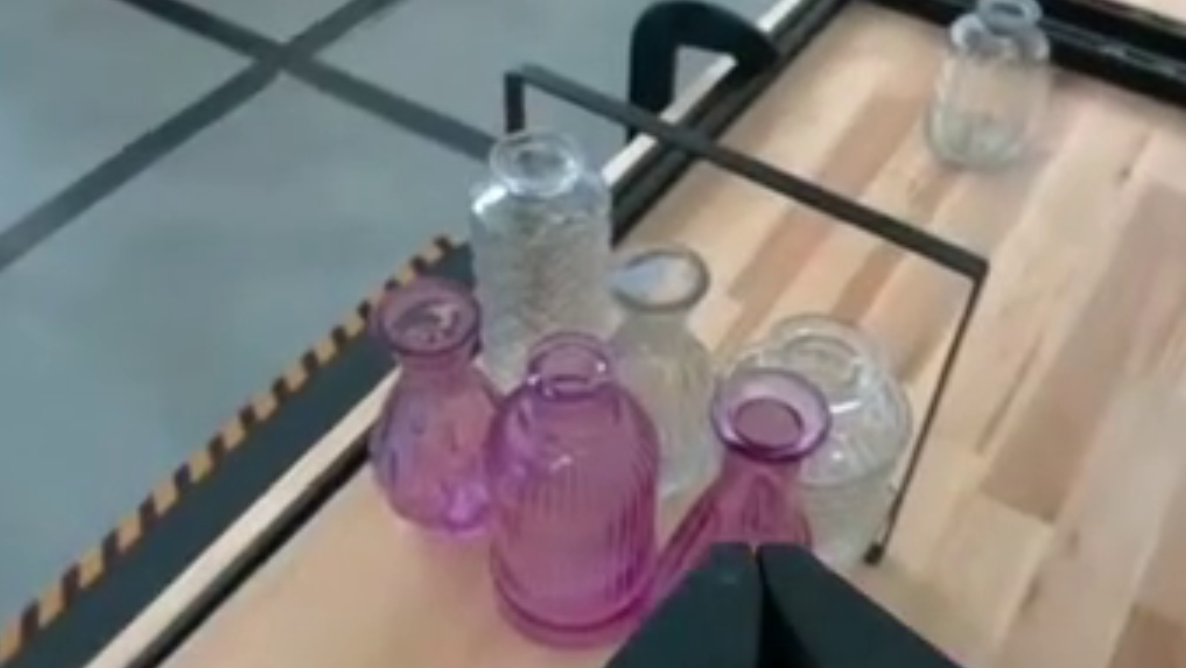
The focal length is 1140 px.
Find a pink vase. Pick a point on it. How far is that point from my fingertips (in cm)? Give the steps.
Where the fingertips would meet: at (766, 597), depth ~ 11.0 cm
Pink vase: at (572, 456), depth ~ 37.2 cm
Ahead = object depth - fingertip depth = 37.2 - 11.0 = 26.2 cm
Right of the fingertips ~ -3.9 cm
Down from the fingertips ~ 0.0 cm
Distance = sqrt(ahead**2 + right**2 + down**2) = sqrt(26.2**2 + (-3.9)**2 + 0.0**2) = 26.5 cm
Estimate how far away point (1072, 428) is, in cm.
57.2
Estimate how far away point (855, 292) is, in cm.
63.1
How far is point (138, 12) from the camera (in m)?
2.312
